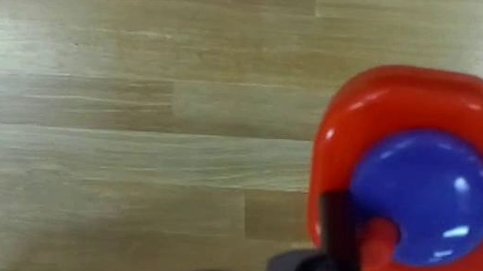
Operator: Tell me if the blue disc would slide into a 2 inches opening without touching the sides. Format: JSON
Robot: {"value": true}
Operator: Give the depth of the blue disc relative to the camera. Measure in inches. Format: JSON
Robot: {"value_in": 6.2}
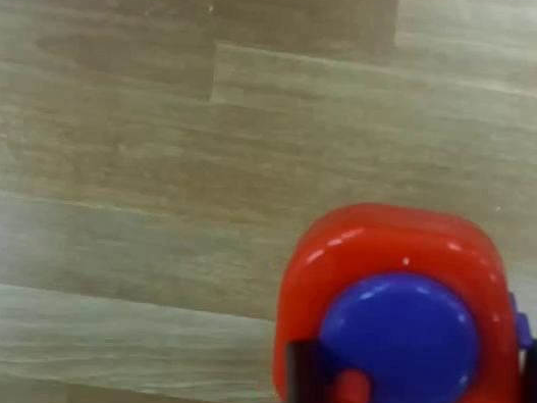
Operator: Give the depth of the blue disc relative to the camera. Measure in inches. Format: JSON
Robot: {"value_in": 6.3}
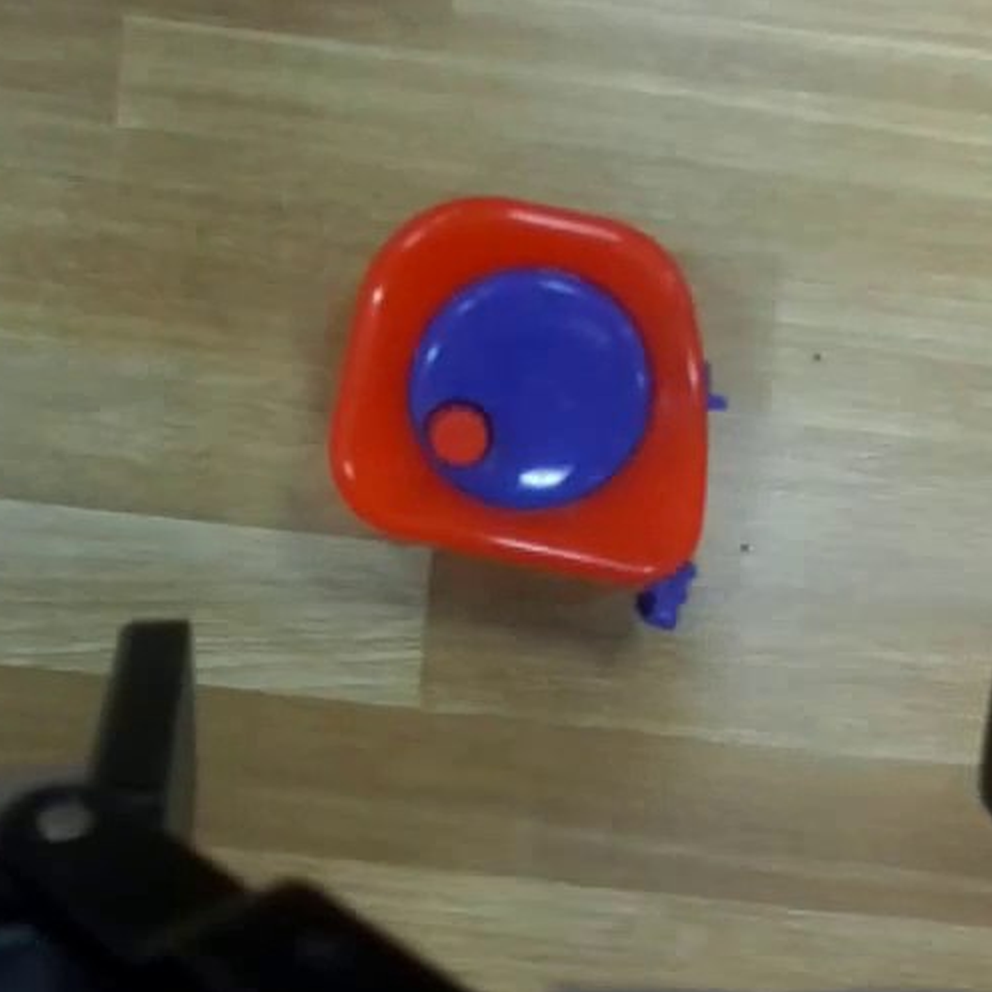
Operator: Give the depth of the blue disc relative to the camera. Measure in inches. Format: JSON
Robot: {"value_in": 8.1}
